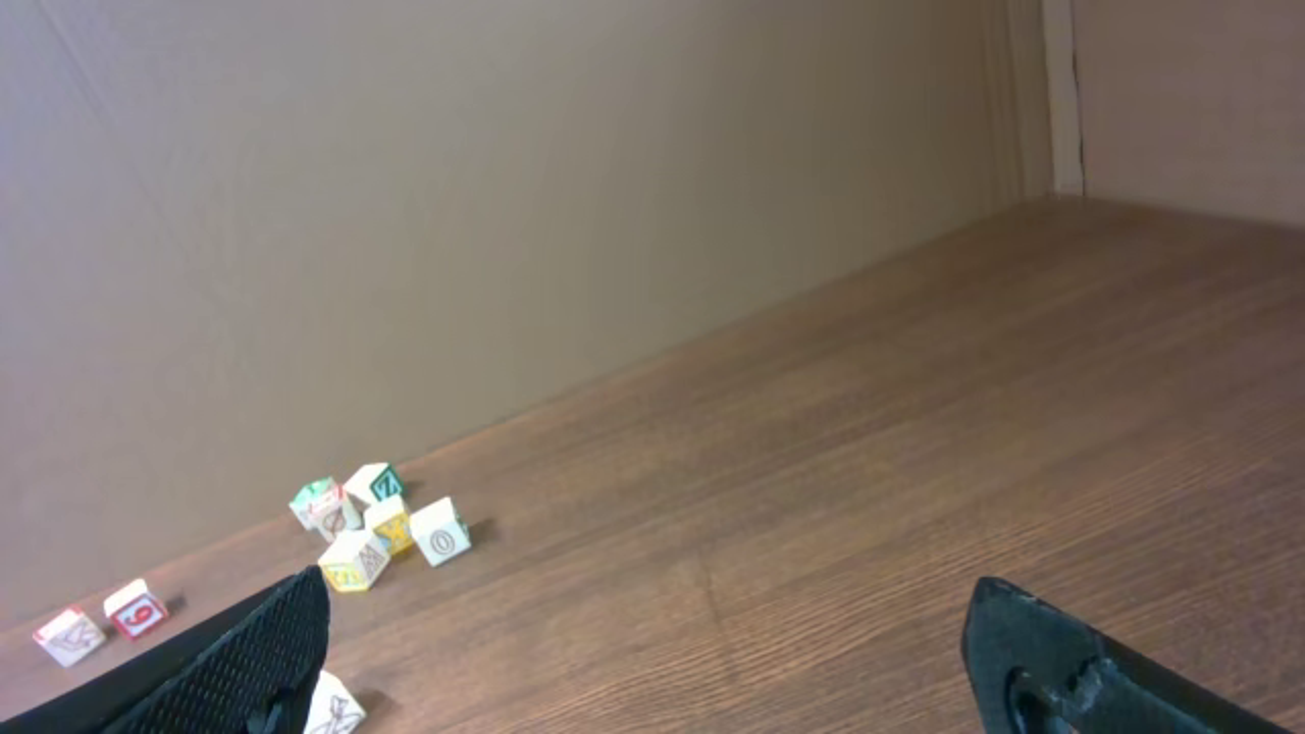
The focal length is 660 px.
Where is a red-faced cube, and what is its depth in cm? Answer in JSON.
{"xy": [133, 608], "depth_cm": 51.5}
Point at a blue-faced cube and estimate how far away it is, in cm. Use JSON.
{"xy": [374, 486], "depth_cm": 55.0}
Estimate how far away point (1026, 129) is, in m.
0.655
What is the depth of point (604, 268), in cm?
61.6
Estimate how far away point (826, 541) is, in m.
0.356
